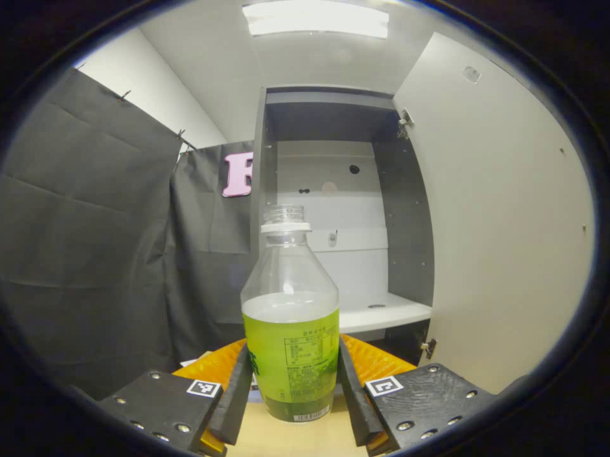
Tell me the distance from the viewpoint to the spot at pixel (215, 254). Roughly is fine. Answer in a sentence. The distance from the camera to the spot at pixel (215, 254) comes out to 102 centimetres.
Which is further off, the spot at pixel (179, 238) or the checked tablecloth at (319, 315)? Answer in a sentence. I can't answer that: there isn't a checked tablecloth in the photo.
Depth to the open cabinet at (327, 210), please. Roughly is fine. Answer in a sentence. From where the picture was taken, the open cabinet at (327, 210) is about 71 centimetres away.
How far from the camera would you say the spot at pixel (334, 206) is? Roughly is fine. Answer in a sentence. The image puts the spot at pixel (334, 206) at a depth of 71 centimetres.
